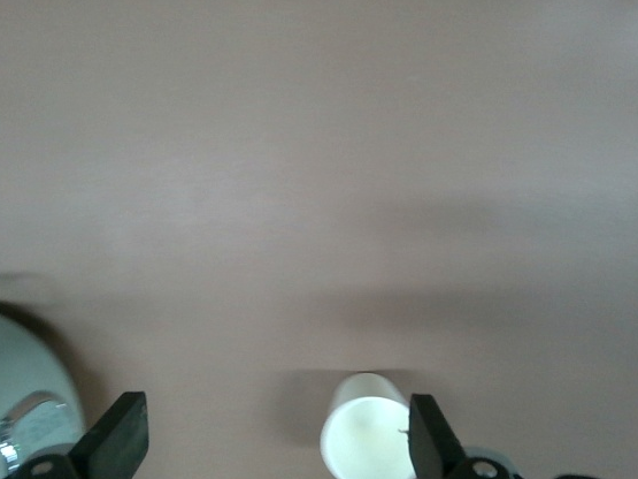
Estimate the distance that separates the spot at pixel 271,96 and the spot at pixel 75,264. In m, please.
roughly 0.247 m
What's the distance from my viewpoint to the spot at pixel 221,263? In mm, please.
roughly 417 mm
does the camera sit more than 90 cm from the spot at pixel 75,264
no
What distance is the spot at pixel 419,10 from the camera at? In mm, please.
roughly 400 mm
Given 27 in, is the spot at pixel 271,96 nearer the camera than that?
yes
